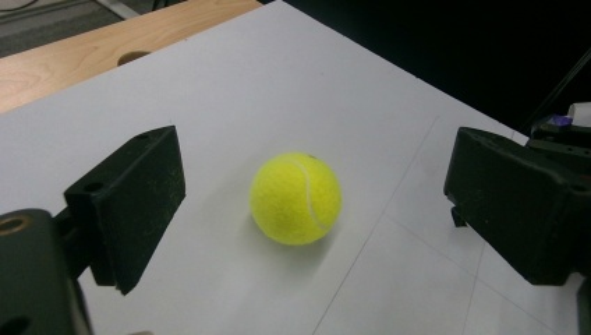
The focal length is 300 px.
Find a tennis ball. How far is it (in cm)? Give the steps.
Location: (294, 189)
Edge pixels: (295, 152), (295, 244)
Apparent span = 244 - 152 = 92 px
Real span ≈ 6.2 cm
Distance from the camera = focal length * real span / apparent span = 300 * 6.2 / 92 = 20.2 cm
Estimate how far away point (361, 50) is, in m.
0.439
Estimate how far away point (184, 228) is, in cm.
22.2
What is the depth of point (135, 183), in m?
0.071
